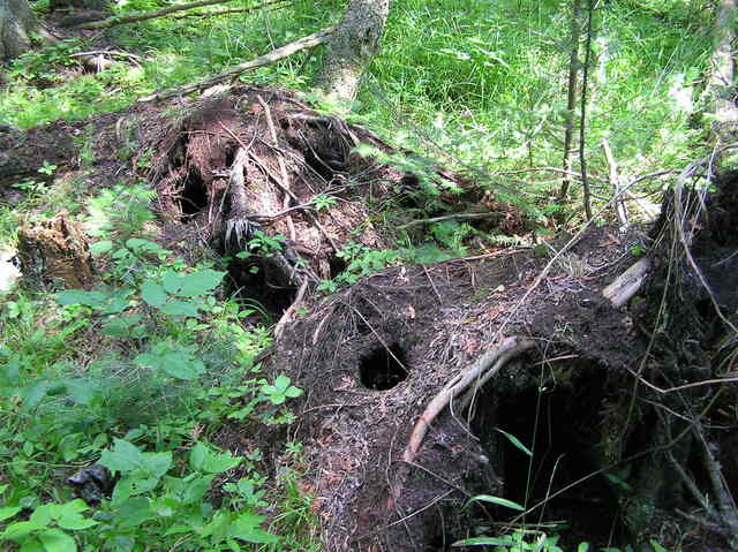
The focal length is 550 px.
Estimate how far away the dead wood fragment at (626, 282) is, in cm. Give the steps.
Edges: (650, 260), (608, 302)
True size ≈ 25.6 cm
Size in pixels = √((650 - 608)² + (302 - 260)²) = 59 px
Distance from the camera = focal length · true size / size in pixels = 550 · 25.6 / 59 = 238.6 cm
